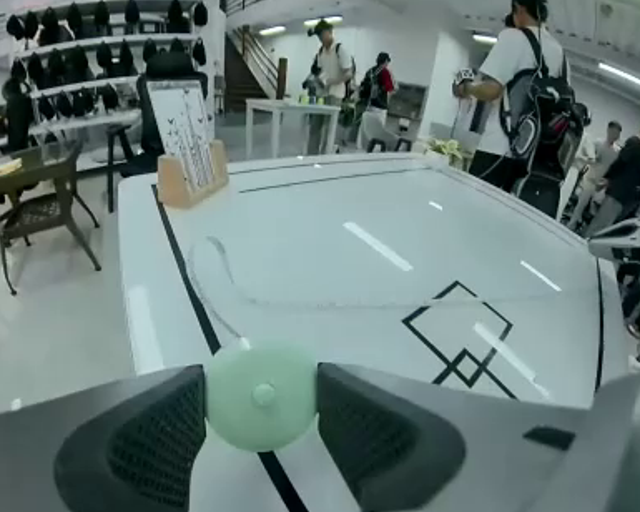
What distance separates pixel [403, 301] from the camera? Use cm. 21.5 cm
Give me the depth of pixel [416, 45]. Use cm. 379.7 cm
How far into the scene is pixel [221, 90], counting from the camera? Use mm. 3997 mm
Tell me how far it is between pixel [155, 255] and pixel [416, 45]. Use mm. 5635 mm
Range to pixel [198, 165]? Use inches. 10.7 in
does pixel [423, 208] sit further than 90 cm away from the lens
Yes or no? no
